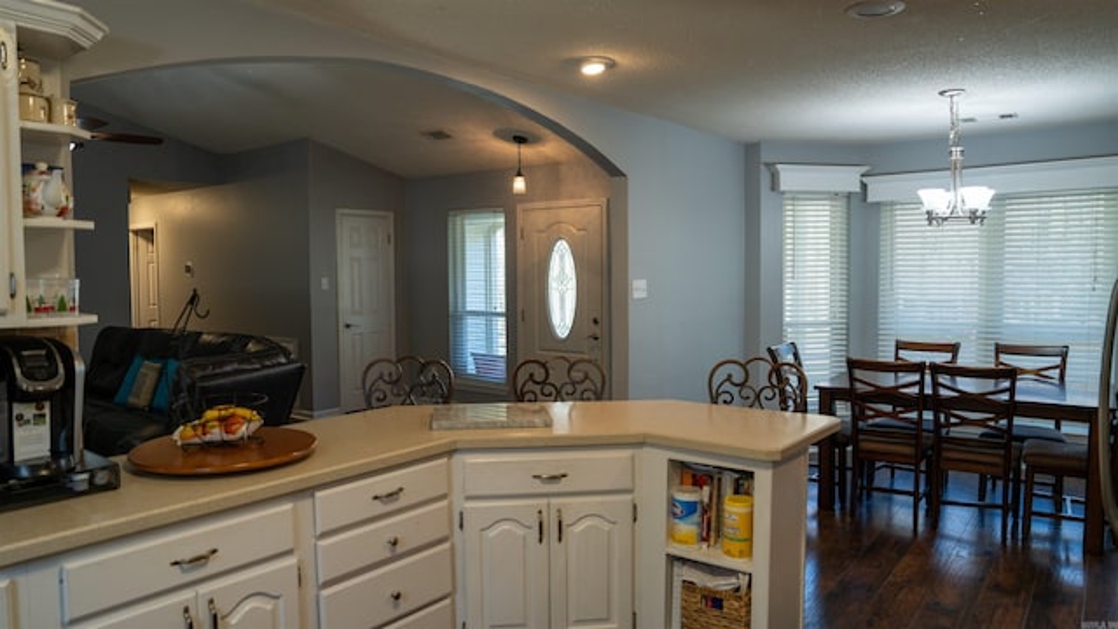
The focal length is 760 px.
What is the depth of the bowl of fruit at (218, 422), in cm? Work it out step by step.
Opposite edges: (174, 431), (264, 424)
Real size ≈ 25.3 cm
Size in the image = √((264 - 174)² + (431 - 424)²) = 90 px
Distance from the camera = focal length × real size / size in the image = 760 × 25.3 / 90 = 213.6 cm
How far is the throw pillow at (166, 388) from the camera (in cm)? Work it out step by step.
Opposite edges: (172, 358), (159, 411)
Real size ≈ 36.7 cm
Size in the image = √((172 - 159)² + (411 - 358)²) = 55 px
Distance from the camera = focal length × real size / size in the image = 760 × 36.7 / 55 = 507.1 cm
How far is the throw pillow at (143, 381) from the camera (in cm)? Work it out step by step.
Opposite edges: (153, 361), (137, 407)
Real size ≈ 34.1 cm
Size in the image = √((153 - 137)² + (407 - 361)²) = 49 px
Distance from the camera = focal length × real size / size in the image = 760 × 34.1 / 49 = 528.9 cm
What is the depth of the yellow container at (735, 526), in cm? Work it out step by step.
Opposite edges: (738, 494), (737, 559)
Real size ≈ 19.8 cm
Size in the image = √((738 - 737)² + (559 - 494)²) = 65 px
Distance from the camera = focal length × real size / size in the image = 760 × 19.8 / 65 = 231.5 cm
